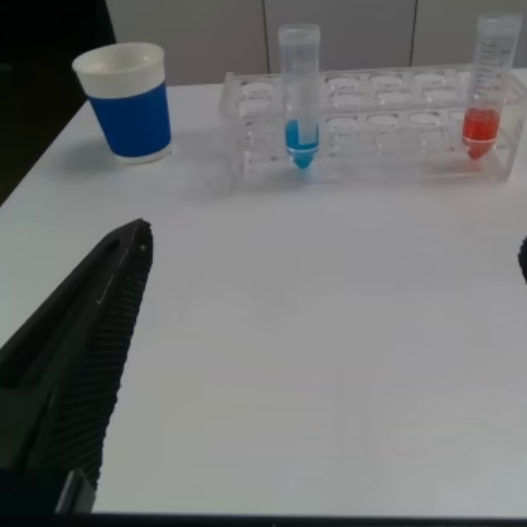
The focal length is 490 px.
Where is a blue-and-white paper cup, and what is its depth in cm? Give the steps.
Location: (131, 120)
Edges: (117, 44), (126, 162)
Size in the image = sqrt((126 - 117)**2 + (162 - 44)**2) = 118 px
Physical size ~ 10.8 cm
Distance = focal length * physical size / size in the image = 490 * 10.8 / 118 = 44.8 cm
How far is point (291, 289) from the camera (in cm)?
32.2
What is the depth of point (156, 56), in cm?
43.1
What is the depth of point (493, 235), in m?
0.353
